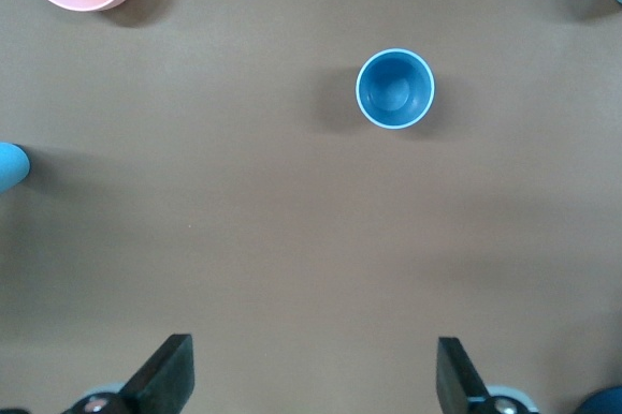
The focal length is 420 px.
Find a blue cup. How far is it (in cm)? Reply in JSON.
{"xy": [15, 166], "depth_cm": 53.6}
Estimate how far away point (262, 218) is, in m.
0.567
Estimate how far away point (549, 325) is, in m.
0.583
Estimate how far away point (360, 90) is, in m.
0.439
